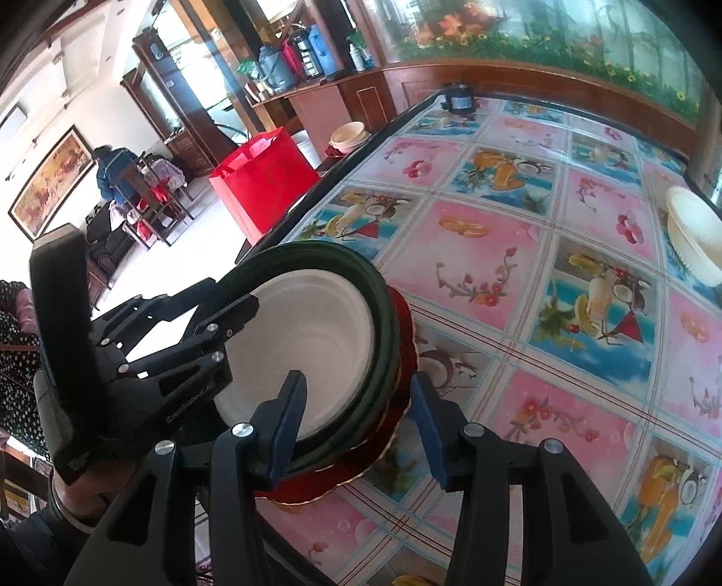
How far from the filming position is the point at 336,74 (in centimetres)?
104.6

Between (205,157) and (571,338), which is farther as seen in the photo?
(205,157)

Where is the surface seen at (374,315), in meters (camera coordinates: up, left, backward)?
(-0.006, -0.009, -0.162)

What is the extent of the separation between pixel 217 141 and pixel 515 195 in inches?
149.02

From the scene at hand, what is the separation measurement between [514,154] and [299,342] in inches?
14.63

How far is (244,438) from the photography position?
0.232ft

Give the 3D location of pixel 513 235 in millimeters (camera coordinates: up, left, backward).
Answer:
(69, -152, -238)

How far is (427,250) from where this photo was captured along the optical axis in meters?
0.263

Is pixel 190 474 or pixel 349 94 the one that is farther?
pixel 349 94

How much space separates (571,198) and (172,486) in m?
0.391

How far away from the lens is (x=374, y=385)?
13.5cm

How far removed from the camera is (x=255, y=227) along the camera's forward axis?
64.9 cm

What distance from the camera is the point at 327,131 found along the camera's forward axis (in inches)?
54.93

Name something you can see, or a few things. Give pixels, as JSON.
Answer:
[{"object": "red plate", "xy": [406, 325]}]

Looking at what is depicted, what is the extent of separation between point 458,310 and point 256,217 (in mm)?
570

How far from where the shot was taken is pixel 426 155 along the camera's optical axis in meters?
0.357

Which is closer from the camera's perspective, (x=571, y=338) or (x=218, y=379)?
(x=218, y=379)

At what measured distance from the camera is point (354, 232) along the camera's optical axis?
0.311 meters
